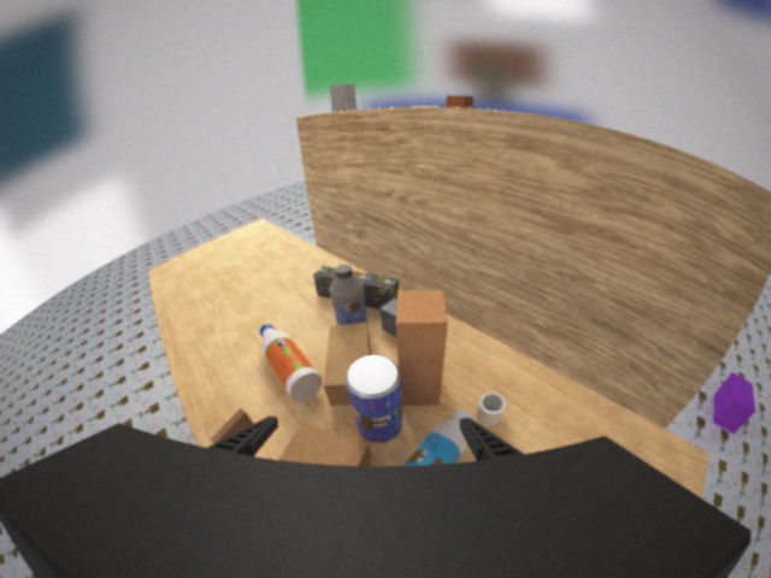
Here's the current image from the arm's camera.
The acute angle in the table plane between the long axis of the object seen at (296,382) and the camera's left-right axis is 51°.
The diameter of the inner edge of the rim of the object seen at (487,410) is 0.030 m.
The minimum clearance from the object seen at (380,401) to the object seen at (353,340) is 0.008 m.
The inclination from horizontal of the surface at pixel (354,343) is 0°.
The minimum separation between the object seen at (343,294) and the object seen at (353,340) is 0.026 m.
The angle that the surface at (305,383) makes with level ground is 90°.
